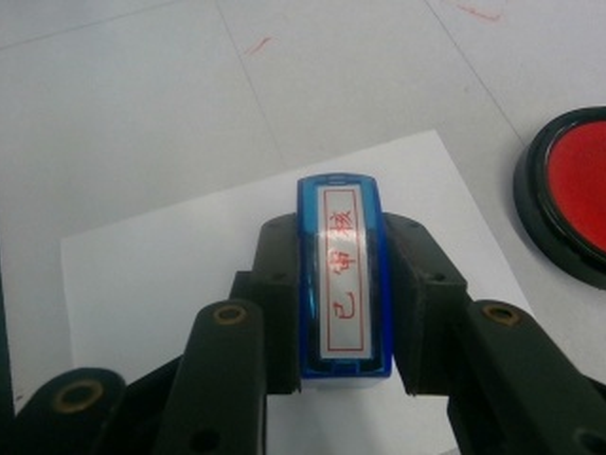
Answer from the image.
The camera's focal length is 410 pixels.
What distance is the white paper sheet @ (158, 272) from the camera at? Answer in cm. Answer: 14.3
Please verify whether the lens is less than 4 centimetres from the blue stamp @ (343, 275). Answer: no
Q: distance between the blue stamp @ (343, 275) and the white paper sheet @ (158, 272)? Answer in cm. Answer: 8.2
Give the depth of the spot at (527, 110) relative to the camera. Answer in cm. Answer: 16.8
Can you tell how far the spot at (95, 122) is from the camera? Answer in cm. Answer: 16.7
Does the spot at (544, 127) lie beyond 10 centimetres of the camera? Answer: yes
